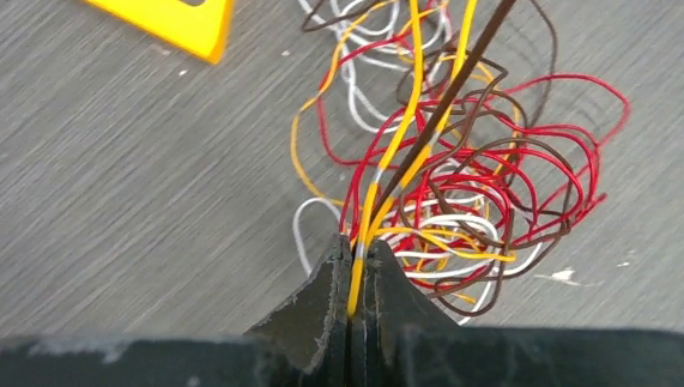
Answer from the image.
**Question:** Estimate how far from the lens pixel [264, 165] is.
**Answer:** 27.6 centimetres.

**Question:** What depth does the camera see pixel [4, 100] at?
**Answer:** 28.4 centimetres.

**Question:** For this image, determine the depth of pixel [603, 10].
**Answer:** 27.3 centimetres.

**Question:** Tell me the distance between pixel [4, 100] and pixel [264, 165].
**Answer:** 14.4 centimetres.

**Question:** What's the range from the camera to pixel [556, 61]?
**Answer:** 27.3 centimetres.

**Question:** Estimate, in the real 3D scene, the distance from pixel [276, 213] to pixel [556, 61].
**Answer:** 17.1 centimetres.

